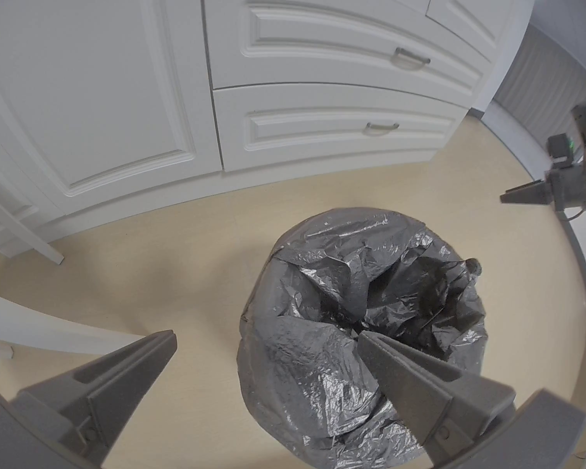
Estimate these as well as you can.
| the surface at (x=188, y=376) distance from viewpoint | 0.28 meters |
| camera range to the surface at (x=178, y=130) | 0.29 meters |
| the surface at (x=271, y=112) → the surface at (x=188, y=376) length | 0.50 meters |
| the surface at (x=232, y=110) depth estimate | 0.30 meters |
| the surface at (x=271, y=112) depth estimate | 0.34 meters |
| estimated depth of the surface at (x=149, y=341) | 0.07 meters |
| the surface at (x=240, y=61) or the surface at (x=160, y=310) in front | The surface at (x=240, y=61) |
